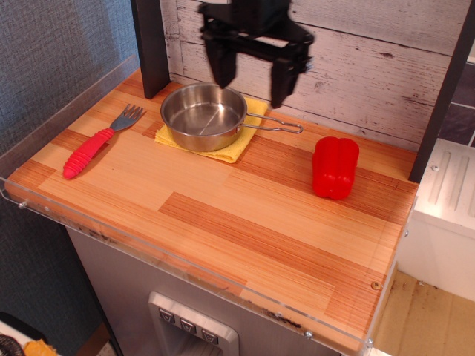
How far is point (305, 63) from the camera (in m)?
0.34
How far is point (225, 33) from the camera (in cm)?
37.4
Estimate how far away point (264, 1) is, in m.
0.32
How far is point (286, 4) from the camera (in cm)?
35.5
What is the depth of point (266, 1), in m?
0.33
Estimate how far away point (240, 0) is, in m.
0.33
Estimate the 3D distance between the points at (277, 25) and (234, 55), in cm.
6.5
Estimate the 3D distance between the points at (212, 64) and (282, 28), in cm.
7.3
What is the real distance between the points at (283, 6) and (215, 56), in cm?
6.8
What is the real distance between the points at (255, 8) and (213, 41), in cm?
5.4
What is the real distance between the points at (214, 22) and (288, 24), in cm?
6.4
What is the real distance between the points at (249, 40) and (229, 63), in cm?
3.8
